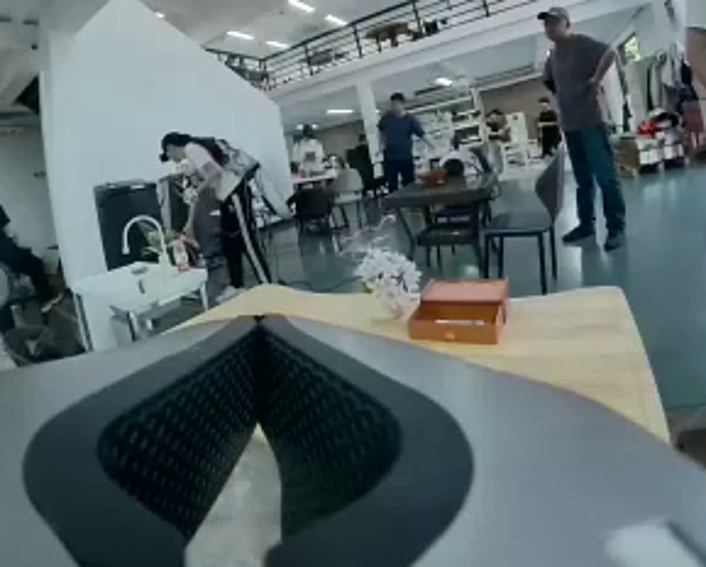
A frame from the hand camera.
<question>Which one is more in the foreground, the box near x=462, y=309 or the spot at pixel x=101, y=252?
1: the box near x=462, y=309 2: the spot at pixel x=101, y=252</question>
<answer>1</answer>
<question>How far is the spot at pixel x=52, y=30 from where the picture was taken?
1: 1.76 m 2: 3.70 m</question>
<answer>1</answer>
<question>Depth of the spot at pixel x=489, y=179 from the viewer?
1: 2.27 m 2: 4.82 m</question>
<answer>1</answer>
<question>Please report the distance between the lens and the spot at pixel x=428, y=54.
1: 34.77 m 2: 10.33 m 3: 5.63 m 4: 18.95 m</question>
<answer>3</answer>
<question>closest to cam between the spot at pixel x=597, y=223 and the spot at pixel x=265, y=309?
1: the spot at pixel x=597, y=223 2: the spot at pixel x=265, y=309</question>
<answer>2</answer>
